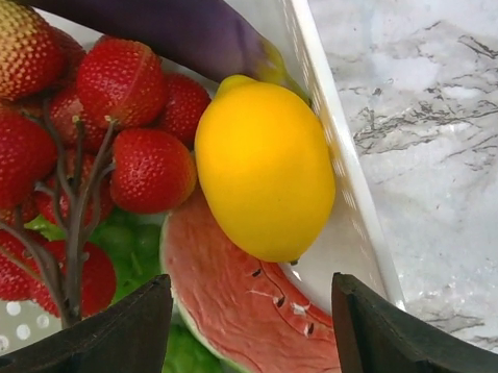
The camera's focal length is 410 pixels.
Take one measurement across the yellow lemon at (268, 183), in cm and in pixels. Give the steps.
True size ~ 8.8 cm
Edges: (245, 76), (285, 261)
Apparent size = sqrt((285 - 245)**2 + (261 - 76)**2) = 189 px
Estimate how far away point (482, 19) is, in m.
0.21
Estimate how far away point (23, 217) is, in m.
0.17
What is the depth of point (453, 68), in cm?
21.3
